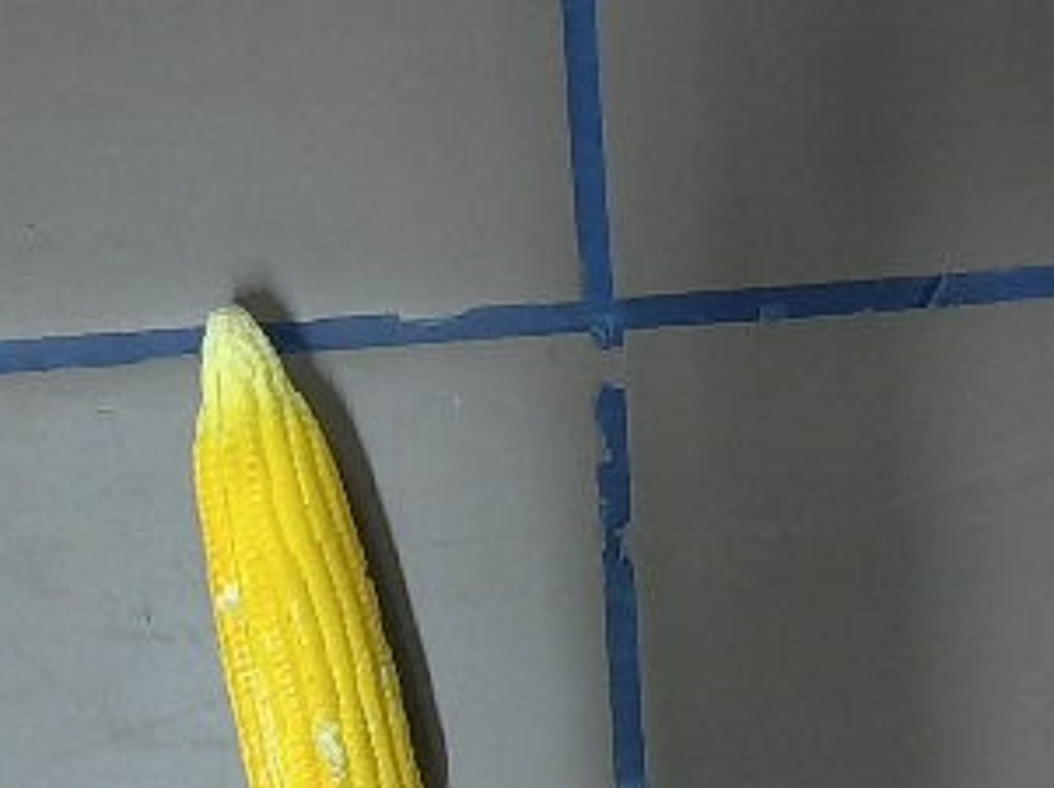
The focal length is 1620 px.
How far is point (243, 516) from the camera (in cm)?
48.9
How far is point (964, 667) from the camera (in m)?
0.52
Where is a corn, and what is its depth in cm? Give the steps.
Location: (309, 670)
Edge pixels: (217, 624), (370, 588)
Size in the image = √((370 - 217)² + (624 - 588)²) = 157 px
True size ≈ 4.8 cm
Distance from the camera = focal length · true size / size in the image = 1620 · 4.8 / 157 = 49.5 cm
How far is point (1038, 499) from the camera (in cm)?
51.1
